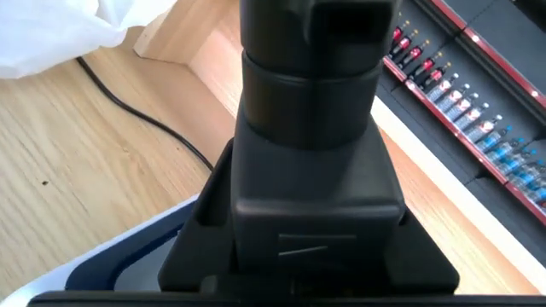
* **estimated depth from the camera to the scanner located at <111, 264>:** 11.8 cm
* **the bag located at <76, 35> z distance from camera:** 22.3 cm
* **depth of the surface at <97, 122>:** 25.3 cm
